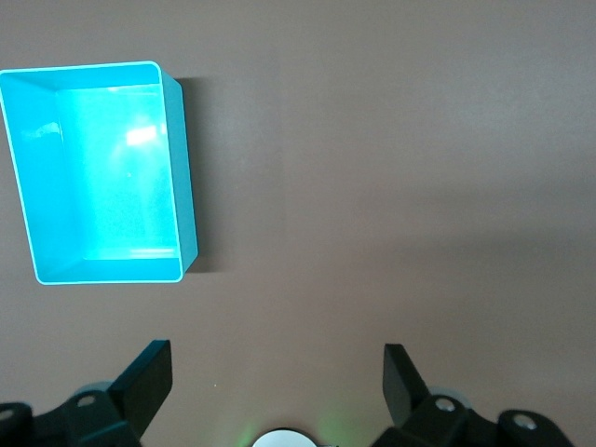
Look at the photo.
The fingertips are 47 centimeters off the work surface.
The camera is 61 centimeters above the work surface.
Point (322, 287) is 0 centimeters above the work surface.
